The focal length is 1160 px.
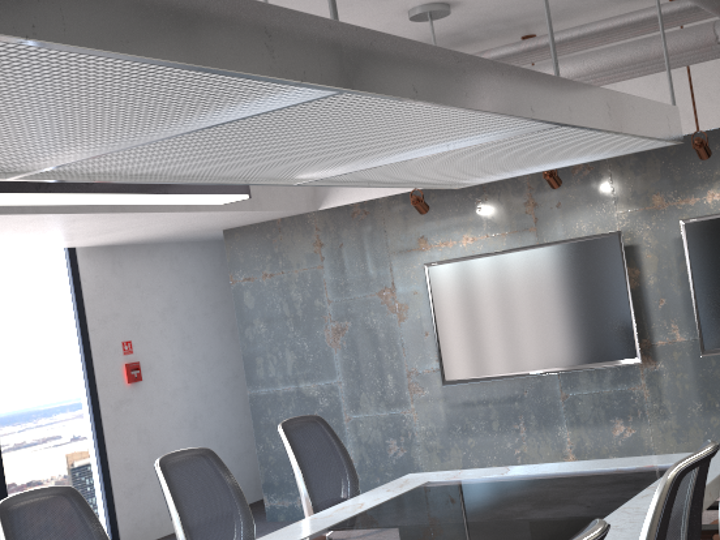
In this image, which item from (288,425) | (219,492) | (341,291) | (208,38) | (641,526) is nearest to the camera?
(208,38)

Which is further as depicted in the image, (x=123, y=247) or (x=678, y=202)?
(x=123, y=247)

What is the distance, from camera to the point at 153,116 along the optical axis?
3282mm

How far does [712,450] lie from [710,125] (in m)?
5.09

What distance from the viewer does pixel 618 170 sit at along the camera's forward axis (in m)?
8.18

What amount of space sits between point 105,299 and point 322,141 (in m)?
6.18

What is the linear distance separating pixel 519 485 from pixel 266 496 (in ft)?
16.1

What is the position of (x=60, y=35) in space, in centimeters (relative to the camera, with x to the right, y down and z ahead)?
(-58, -45, 231)

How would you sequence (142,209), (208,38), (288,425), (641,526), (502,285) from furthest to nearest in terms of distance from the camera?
(502,285) → (142,209) → (288,425) → (641,526) → (208,38)

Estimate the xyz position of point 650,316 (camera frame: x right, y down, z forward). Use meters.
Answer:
(2.07, 0.33, 8.12)

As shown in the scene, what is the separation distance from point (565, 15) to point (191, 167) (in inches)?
148

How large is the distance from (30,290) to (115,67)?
709 centimetres

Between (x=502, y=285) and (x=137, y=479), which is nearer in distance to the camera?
(x=502, y=285)

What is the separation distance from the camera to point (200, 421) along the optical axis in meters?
10.8

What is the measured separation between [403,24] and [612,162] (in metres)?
2.09

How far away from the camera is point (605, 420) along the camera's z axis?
8.34 m

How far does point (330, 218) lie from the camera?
31.2 ft

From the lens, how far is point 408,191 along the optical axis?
358 inches

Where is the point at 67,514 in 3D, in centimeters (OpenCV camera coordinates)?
(-120, 101, 488)

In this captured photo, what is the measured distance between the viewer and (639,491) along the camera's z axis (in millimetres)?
4823

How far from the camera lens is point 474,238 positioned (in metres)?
8.82

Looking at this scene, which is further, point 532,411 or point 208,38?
point 532,411

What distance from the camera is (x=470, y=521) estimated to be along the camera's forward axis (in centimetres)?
481
